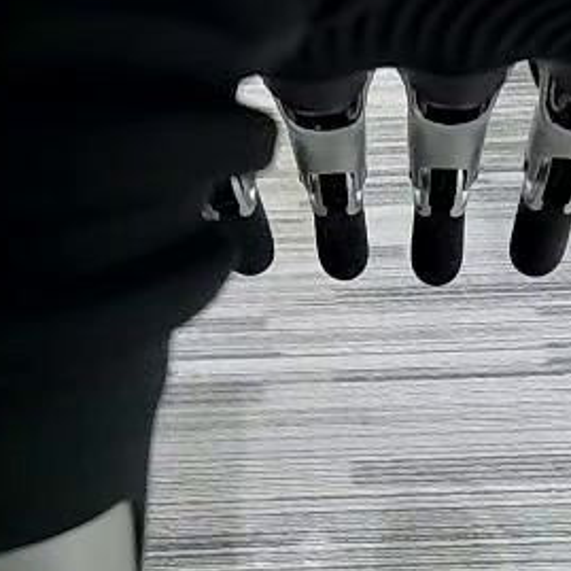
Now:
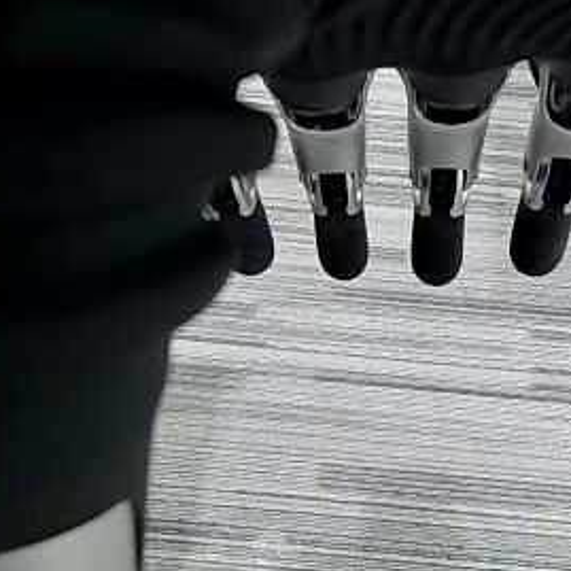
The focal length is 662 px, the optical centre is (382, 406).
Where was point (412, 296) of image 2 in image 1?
[416, 289]
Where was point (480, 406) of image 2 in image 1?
[499, 387]
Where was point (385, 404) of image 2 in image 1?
[406, 397]
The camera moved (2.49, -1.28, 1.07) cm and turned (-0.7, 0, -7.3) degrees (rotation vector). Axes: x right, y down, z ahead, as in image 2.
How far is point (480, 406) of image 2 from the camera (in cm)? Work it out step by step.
In image 1: (499, 387)
Lens distortion: small
With the camera's turn undone = (499, 387) rotated by (0.7, 0, 7.3) degrees = (501, 394)
Shift in x = 501 - 480 = 21 px
Pixels from centre = 501 - 382 = 119 px
Depth = (focal length × move right - pixels from centre × move ahead) / shift = (662 × 2.49 - 119 × 1.07) / 21 = (1648.38 - 127.33) / 21 = 1521.05 / 21 = 72.4 cm
